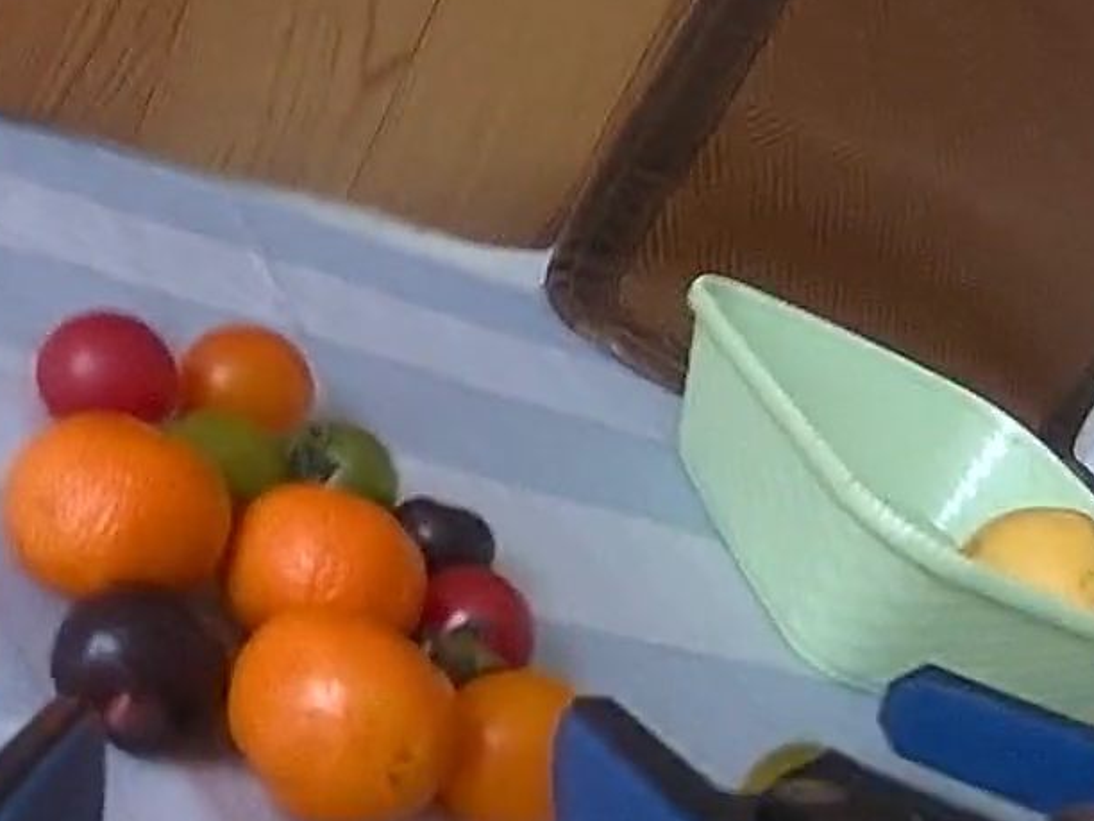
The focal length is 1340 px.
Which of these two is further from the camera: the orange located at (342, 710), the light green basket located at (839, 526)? the light green basket
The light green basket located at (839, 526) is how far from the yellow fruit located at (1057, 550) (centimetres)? approximately 9.0 cm
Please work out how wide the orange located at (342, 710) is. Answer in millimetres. approximately 37 mm
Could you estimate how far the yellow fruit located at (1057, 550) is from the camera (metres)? approximately 0.353 m
